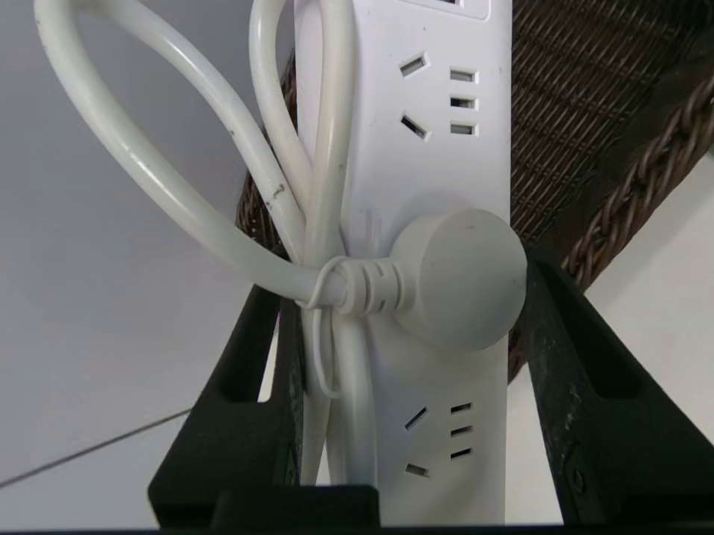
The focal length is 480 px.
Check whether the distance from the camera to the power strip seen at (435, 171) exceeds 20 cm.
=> no
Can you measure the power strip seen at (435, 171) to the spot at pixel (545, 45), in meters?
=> 0.21
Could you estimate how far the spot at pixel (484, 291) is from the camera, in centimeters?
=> 12
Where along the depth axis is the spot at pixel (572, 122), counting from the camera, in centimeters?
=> 27
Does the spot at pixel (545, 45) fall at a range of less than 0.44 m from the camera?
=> yes
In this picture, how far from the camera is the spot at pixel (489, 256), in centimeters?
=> 12
